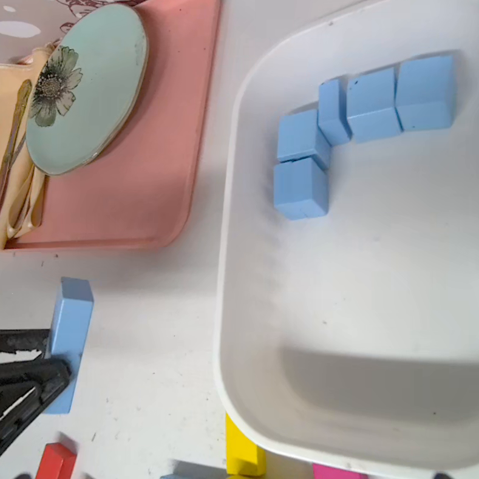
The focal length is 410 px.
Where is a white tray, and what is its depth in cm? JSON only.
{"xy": [383, 336], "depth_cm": 25.8}
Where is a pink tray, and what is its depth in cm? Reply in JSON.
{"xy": [120, 204], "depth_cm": 41.6}
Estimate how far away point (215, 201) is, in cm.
35.7
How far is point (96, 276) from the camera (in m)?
0.41
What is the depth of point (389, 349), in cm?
25.4
